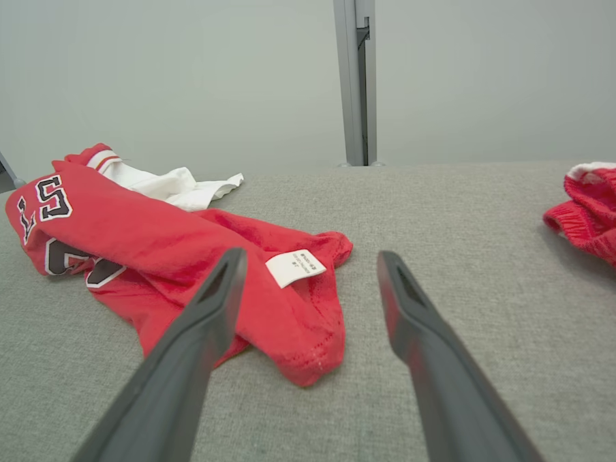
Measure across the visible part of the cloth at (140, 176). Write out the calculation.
Actual size ≈ 14.3 cm
Endpoints: (86, 165), (225, 194)
Size in the image = √((225 - 86)² + (194 - 165)²) = 142 px
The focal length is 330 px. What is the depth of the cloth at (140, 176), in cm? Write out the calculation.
Distance from the camera = focal length · actual size / size in the image = 330 · 14.3 / 142 = 33.2 cm
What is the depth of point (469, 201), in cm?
29.4
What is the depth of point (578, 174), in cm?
24.0
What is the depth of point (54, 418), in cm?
17.4
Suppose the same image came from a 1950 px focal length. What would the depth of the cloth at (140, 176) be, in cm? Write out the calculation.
Distance from the camera = focal length · actual size / size in the image = 1950 · 14.3 / 142 = 196.4 cm
